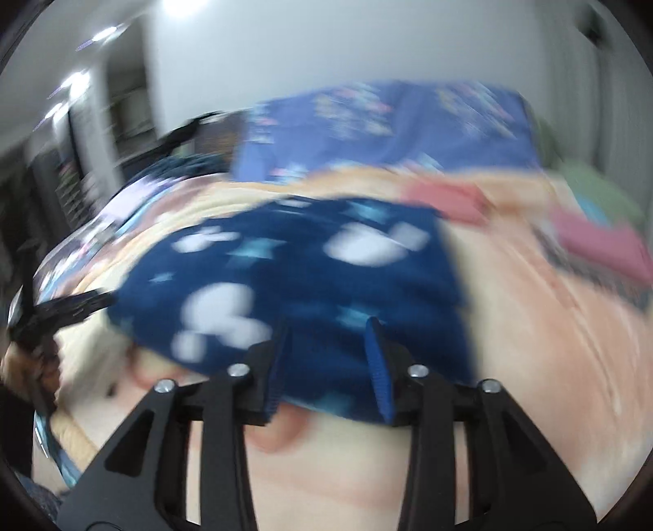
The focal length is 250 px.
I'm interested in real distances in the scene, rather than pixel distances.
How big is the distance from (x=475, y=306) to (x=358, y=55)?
1.308m

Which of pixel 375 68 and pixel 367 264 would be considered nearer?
pixel 367 264

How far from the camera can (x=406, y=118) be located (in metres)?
0.937

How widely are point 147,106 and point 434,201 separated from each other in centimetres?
384.7

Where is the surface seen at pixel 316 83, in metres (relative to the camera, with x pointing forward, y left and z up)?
(1.067, 0.058, 0.917)

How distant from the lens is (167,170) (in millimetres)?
1040

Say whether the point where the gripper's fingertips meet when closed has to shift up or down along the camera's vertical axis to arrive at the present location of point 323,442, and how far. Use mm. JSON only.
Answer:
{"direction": "down", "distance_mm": 89}

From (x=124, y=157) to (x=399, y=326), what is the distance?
11.352 feet

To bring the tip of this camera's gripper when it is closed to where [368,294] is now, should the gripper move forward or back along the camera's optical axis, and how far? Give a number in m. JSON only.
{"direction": "forward", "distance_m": 0.059}

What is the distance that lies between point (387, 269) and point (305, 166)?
99.0cm

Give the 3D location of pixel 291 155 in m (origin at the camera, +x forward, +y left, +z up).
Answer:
(1.096, 0.167, 0.494)

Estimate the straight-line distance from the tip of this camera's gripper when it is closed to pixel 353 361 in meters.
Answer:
0.037

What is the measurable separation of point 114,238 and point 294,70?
1.167m

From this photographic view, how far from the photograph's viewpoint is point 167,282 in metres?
0.229

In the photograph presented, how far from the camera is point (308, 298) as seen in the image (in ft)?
0.627

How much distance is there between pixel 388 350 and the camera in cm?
9.2

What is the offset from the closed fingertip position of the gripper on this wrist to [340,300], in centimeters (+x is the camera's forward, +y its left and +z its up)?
(5.8, -0.9, 0.7)

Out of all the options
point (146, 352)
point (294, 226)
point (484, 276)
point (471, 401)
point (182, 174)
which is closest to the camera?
point (471, 401)

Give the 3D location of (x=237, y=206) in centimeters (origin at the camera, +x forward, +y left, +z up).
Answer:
(56.0, 21.2, 12.8)

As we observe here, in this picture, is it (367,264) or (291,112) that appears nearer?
(367,264)

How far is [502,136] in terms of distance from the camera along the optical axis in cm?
80.0

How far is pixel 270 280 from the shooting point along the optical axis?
0.210 metres

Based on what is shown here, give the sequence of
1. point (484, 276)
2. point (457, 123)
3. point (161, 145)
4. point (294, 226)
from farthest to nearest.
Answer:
point (161, 145) > point (457, 123) > point (294, 226) > point (484, 276)

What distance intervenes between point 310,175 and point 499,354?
78.1cm

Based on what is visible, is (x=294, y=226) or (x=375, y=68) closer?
(x=294, y=226)

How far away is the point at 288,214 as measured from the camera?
0.314 m

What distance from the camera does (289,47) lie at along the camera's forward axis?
98.3 cm
